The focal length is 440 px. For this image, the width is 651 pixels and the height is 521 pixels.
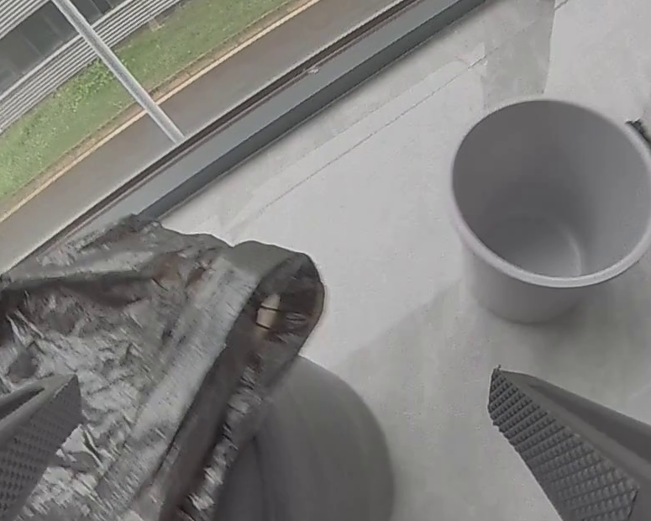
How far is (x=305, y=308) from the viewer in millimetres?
228

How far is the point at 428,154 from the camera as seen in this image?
740 mm

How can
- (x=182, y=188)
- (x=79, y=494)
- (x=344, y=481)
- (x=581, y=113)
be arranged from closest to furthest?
(x=79, y=494) → (x=344, y=481) → (x=581, y=113) → (x=182, y=188)

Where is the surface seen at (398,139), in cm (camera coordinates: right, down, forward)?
(13.5, -21.6, 76.7)

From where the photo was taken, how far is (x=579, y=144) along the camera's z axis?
0.475 m

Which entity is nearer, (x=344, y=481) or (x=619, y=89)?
(x=344, y=481)

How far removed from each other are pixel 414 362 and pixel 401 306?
0.085 m

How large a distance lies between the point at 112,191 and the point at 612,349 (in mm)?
905

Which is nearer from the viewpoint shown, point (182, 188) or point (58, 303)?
point (58, 303)

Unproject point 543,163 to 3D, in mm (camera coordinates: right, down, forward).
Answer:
(285, -115, 530)

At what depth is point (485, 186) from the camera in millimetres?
548

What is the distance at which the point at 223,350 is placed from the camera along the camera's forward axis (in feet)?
0.628

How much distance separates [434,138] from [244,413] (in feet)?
2.159

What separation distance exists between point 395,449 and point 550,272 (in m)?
0.322

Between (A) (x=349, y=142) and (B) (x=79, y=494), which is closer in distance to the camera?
(B) (x=79, y=494)

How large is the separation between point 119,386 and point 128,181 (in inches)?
28.12

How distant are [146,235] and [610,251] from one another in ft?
1.725

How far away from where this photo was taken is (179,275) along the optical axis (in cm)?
21.2

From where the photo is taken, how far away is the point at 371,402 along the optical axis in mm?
617

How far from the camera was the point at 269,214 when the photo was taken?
78.1 cm

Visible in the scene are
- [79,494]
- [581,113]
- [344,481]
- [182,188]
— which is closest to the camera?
[79,494]

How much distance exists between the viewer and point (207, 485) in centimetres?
18.5

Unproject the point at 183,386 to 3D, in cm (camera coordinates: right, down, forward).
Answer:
(-6.1, 5.7, 18.7)
